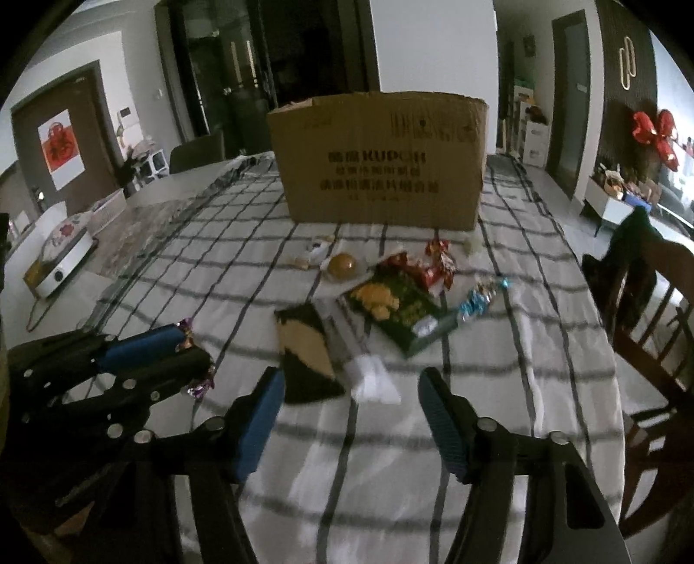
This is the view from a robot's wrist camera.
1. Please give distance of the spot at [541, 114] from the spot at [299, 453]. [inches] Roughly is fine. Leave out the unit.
157
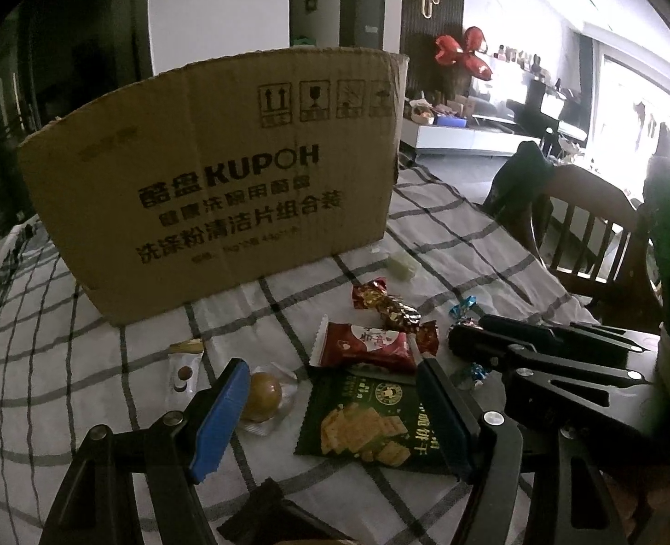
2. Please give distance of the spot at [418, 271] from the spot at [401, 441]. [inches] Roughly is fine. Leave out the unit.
5
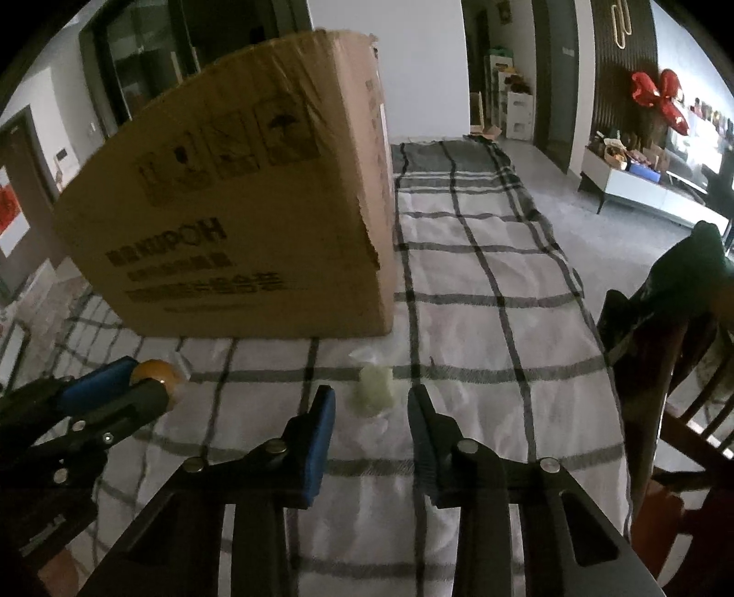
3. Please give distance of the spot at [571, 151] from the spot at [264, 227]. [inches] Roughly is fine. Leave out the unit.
110
